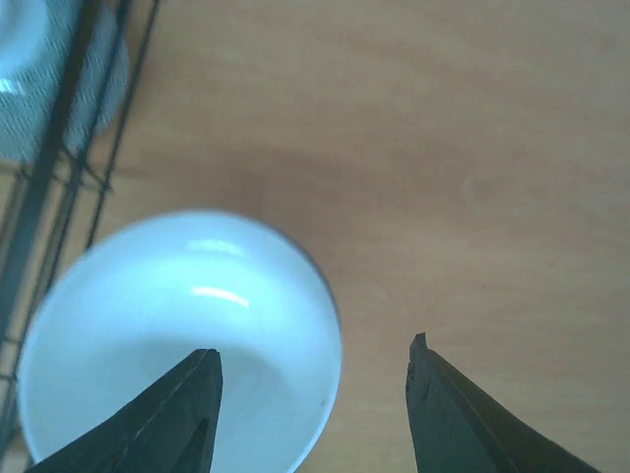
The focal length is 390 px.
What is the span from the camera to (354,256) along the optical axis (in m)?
0.299

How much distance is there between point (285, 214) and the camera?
28.8cm

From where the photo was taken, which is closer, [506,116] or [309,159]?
[309,159]

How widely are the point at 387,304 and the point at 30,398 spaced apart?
23.3 centimetres

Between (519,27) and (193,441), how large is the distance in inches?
16.57

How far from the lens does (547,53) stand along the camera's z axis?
360 mm

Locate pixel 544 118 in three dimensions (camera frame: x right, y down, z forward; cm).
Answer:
(21.5, -10.6, 35.4)

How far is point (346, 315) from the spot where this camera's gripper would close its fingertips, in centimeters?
20.2

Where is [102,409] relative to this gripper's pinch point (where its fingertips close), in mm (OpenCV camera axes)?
(-74, 28, 39)

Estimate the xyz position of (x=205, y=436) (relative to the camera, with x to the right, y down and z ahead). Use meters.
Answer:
(-0.023, 0.044, 0.083)

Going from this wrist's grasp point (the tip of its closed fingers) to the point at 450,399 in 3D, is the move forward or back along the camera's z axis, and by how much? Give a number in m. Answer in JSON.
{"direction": "back", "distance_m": 0.028}

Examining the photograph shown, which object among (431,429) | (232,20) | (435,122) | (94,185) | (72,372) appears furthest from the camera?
(435,122)

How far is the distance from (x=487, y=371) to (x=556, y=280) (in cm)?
10.6

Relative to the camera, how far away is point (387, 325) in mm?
301

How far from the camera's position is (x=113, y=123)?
0.264 metres

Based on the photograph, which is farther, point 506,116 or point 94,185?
point 506,116

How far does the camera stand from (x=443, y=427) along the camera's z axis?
0.235ft

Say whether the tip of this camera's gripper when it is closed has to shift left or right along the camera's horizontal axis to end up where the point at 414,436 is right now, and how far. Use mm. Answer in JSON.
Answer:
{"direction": "right", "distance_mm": 24}

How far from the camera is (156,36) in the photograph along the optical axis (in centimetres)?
27.5

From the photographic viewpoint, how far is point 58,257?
0.817 ft

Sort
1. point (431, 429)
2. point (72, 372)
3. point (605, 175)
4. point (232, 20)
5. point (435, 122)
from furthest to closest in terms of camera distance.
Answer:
1. point (605, 175)
2. point (435, 122)
3. point (232, 20)
4. point (72, 372)
5. point (431, 429)

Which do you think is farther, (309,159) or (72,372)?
(309,159)

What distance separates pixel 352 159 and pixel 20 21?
215mm

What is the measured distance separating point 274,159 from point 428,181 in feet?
0.422

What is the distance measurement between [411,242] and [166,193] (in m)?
0.190

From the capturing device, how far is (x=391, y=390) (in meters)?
0.298

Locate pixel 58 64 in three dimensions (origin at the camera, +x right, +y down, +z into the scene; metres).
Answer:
(-0.134, -0.089, 0.203)
